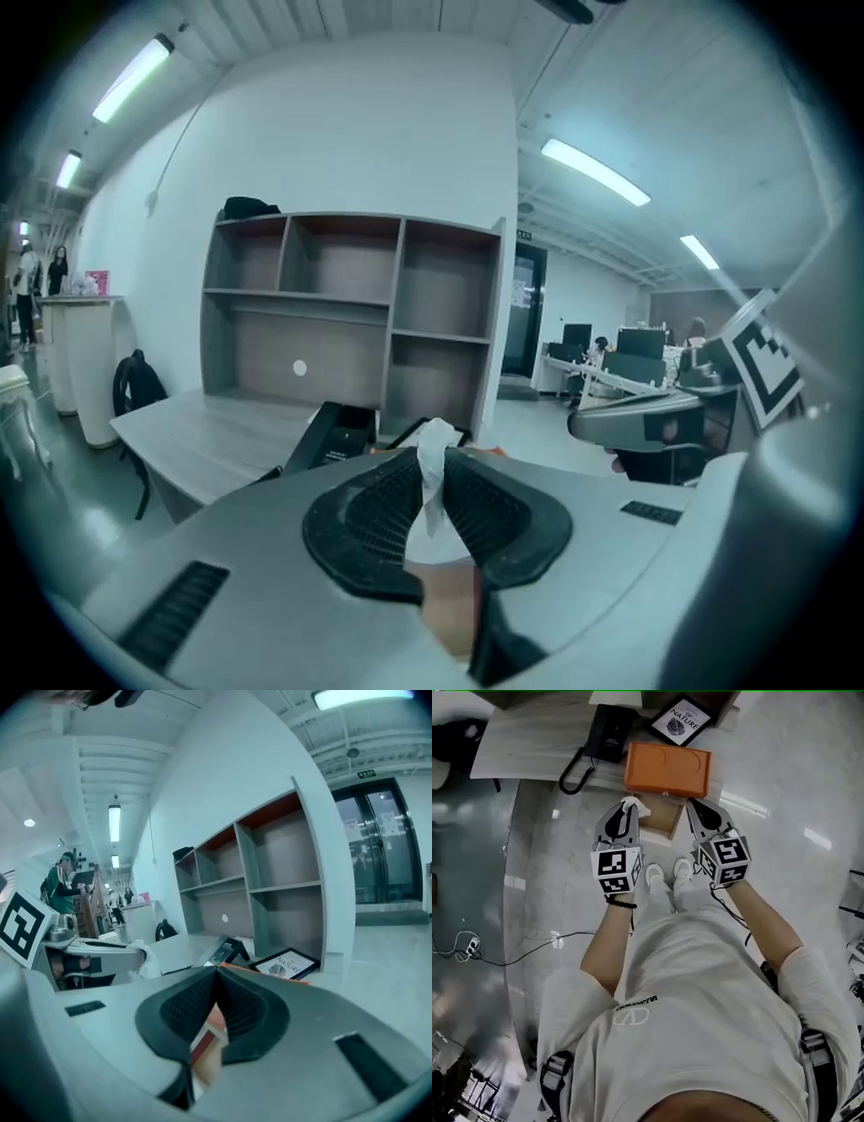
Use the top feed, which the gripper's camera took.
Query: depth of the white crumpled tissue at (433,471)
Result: 3.8 in
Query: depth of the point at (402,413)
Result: 24.7 in
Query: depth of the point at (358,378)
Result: 24.2 in
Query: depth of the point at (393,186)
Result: 21.5 in
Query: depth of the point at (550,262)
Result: 125.3 in
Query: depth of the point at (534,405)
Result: 116.9 in
